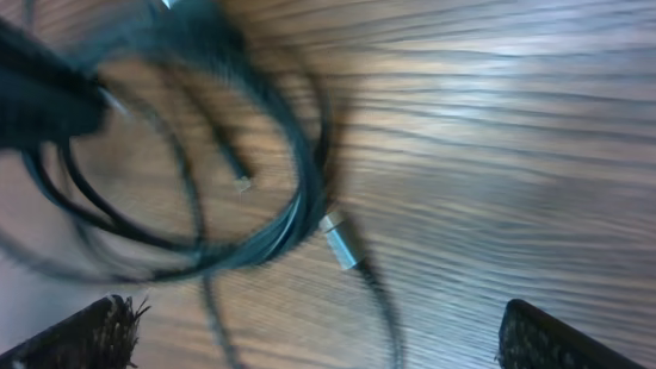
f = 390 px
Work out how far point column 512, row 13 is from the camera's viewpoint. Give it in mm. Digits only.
144

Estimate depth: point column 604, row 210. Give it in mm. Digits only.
143

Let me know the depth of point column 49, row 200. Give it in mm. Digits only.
322

